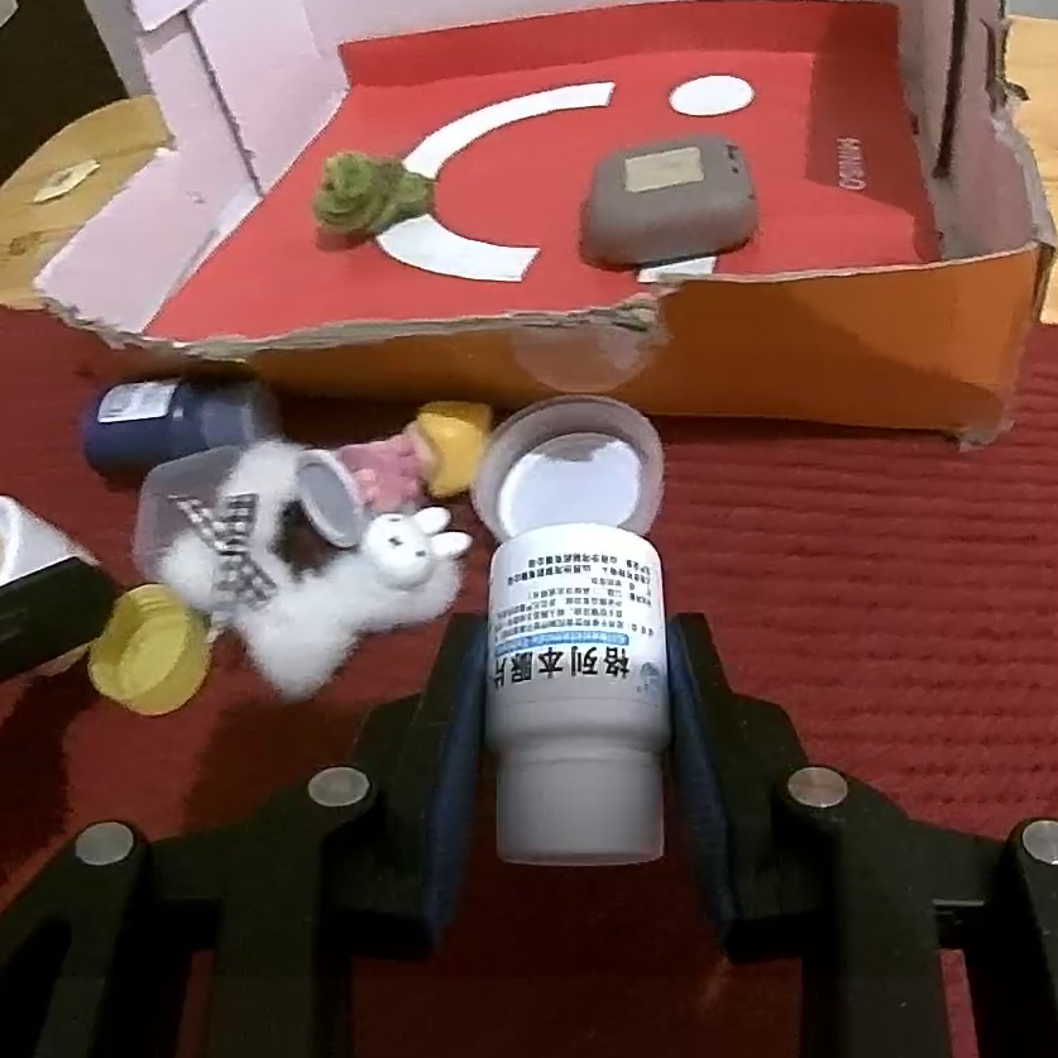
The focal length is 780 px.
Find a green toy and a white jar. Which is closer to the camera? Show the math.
Green toy: at (369, 194), depth ≈ 23.9 cm
White jar: at (573, 611), depth ≈ 10.5 cm
Depths: 10.5 < 23.9
Closer: white jar
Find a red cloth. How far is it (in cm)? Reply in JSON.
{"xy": [952, 611], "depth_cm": 13.9}
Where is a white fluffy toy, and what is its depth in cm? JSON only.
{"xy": [298, 627], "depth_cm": 14.7}
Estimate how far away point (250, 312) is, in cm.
23.8
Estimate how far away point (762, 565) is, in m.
0.154
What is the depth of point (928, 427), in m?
0.164
